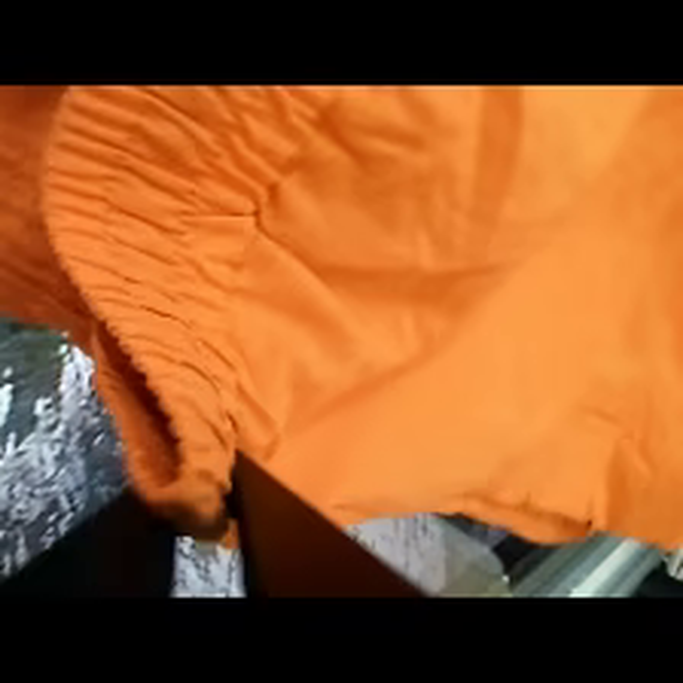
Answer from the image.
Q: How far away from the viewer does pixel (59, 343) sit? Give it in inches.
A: Depth: 8.8 inches.
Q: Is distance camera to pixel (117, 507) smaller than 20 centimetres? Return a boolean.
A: True
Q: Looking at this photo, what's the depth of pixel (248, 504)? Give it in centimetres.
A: Roughly 13.3 centimetres.
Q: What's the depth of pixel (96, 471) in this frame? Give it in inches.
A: Looks like 9.8 inches.
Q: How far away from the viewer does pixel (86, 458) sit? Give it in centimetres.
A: About 24.5 centimetres from the camera.
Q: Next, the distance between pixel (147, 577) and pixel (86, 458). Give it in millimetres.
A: Looks like 137 millimetres.
